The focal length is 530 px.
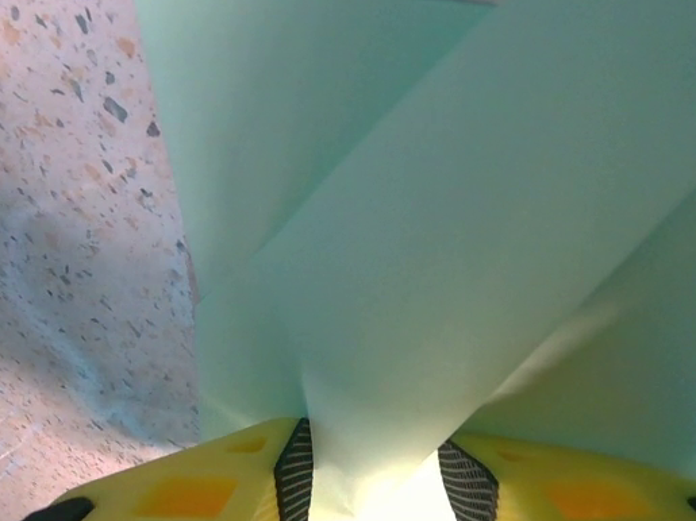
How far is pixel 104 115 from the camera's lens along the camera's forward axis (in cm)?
8.7

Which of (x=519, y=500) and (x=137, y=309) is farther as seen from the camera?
(x=137, y=309)

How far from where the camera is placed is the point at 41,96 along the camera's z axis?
0.092 m

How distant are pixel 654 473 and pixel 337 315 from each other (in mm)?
49

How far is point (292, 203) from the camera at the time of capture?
0.075 m

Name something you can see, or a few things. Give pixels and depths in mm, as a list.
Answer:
- paper (488, 186): 59 mm

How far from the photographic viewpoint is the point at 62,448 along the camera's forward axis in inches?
8.22

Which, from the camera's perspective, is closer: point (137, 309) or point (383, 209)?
point (383, 209)

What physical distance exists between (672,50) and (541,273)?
2.7 cm

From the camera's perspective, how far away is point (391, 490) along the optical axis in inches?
4.11

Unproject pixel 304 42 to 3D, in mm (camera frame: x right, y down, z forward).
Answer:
(-5, -25, 61)

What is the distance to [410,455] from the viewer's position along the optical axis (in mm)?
94

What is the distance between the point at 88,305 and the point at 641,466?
11.8cm

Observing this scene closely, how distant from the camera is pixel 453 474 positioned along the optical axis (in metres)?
0.090

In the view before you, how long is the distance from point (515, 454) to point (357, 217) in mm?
40

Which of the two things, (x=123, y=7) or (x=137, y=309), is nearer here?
(x=123, y=7)

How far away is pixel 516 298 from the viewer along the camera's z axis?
0.214 feet

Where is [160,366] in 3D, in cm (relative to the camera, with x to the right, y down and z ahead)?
(-4.4, 2.5, 12.8)
